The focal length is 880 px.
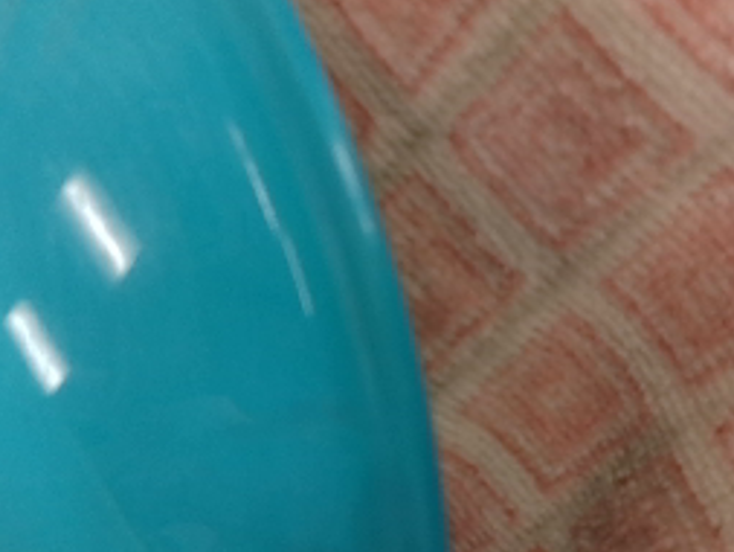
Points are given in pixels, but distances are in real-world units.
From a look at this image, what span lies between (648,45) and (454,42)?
0.019m

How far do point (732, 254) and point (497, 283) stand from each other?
23 millimetres

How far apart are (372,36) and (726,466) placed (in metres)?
0.057

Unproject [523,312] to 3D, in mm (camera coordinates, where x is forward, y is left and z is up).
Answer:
(96, -17, -4)

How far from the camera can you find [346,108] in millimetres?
97

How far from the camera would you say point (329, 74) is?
0.318 feet

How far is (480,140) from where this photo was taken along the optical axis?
9.2 centimetres

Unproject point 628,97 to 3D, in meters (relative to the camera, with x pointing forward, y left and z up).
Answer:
(0.084, -0.025, 0.017)

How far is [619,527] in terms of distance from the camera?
0.096 metres

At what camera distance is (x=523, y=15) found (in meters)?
0.086

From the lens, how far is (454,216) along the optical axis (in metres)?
0.095

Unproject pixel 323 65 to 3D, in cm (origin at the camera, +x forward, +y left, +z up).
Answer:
(9.7, 0.5, 2.3)

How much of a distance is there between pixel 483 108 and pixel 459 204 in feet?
0.034

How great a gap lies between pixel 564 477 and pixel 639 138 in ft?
0.126

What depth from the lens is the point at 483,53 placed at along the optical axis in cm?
8.9

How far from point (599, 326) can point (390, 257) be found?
24 mm

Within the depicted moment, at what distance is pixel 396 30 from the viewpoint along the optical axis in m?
0.093

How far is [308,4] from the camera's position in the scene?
0.316 ft
